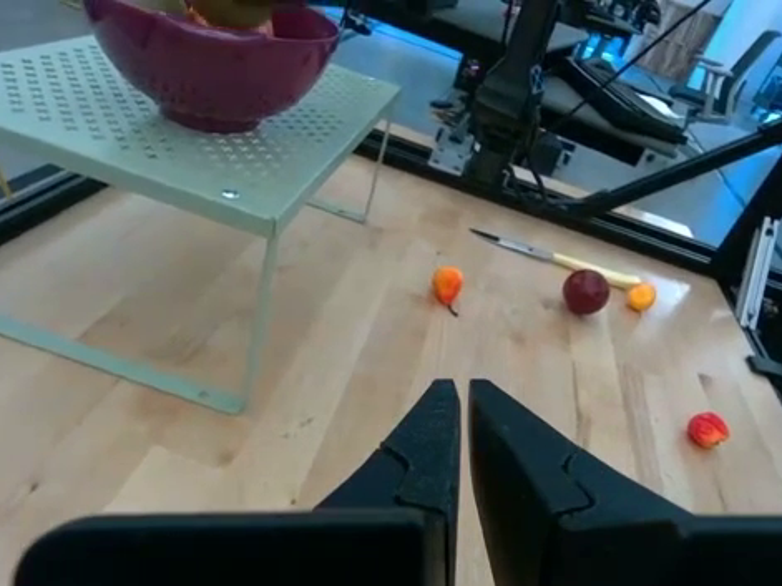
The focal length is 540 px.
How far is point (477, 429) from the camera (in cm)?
9.2
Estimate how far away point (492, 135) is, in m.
0.743
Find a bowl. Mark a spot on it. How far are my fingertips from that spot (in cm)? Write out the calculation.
Where the fingertips would meet: at (459, 398), depth ≈ 11.0 cm
Bowl: at (223, 77), depth ≈ 28.6 cm
Forward = object depth - fingertip depth = 28.6 - 11.0 = 17.6 cm
Right of the fingertips ≈ -11.0 cm
Down from the fingertips ≈ -14.0 cm
Distance = √(forward² + right² + down²) = √(17.6² + (-11.0)² + (-14.0)²) = 25.0 cm
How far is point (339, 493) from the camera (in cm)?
6.3
